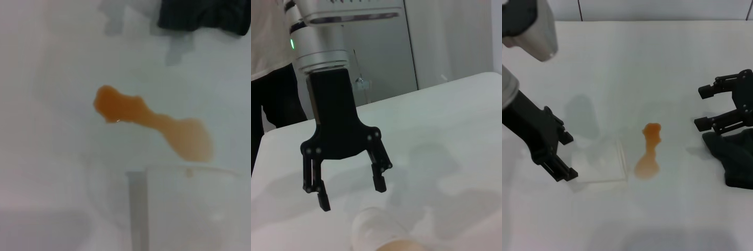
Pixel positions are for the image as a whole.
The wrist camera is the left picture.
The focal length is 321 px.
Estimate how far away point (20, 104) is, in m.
0.286
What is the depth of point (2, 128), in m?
0.275
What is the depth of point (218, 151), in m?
0.304
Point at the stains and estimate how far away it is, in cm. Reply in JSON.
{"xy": [153, 122], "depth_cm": 30.3}
